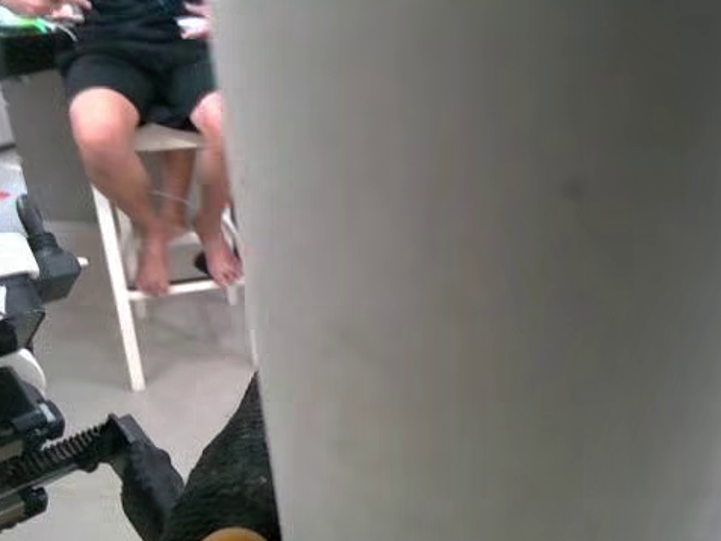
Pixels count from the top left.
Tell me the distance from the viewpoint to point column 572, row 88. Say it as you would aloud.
four centimetres
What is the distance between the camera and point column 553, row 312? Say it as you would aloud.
five centimetres
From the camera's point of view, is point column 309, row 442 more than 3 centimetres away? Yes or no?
yes
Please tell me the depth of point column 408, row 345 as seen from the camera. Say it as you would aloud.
five centimetres
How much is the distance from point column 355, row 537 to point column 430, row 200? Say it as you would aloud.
four centimetres
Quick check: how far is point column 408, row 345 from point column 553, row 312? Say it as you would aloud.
one centimetre
